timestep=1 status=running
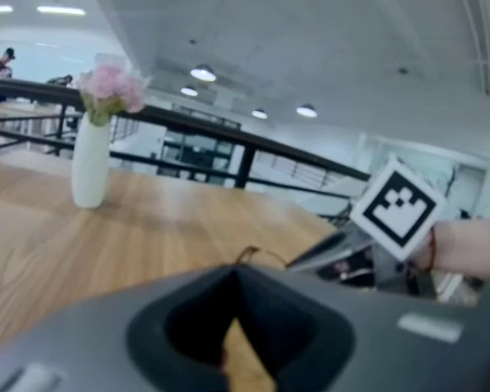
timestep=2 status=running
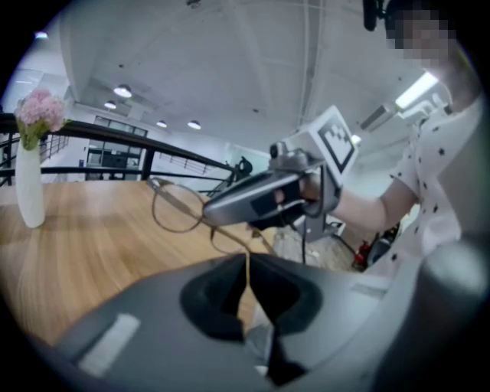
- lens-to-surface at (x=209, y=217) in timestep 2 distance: 11 centimetres
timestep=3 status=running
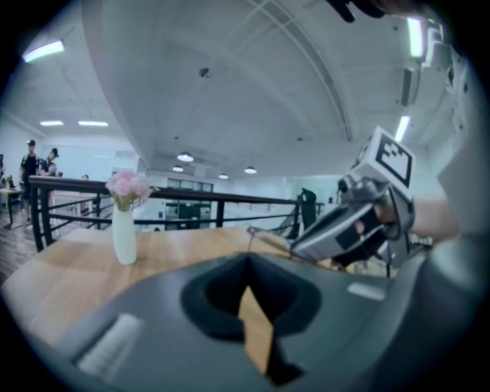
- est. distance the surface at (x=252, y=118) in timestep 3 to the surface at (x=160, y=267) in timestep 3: 380 centimetres
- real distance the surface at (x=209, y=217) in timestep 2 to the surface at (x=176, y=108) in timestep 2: 588 centimetres
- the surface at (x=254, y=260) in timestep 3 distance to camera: 10 centimetres
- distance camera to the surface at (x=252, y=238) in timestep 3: 66 centimetres
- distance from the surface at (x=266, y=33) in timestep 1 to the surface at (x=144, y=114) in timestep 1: 367 centimetres
